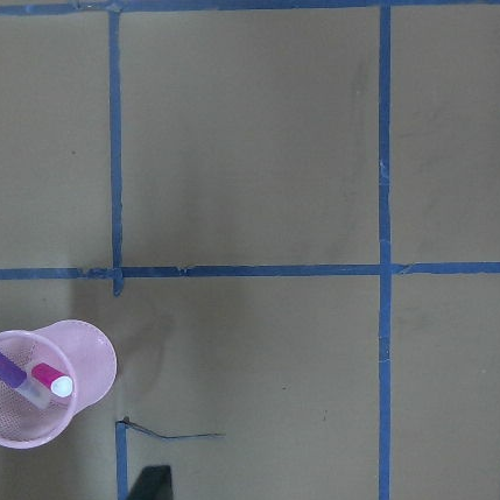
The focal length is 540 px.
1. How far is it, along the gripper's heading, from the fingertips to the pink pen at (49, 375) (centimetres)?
25.1 cm.
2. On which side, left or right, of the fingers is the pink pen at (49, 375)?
Left.
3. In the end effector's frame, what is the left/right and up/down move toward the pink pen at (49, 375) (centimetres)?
Left: 20.0 cm, down: 4.4 cm.
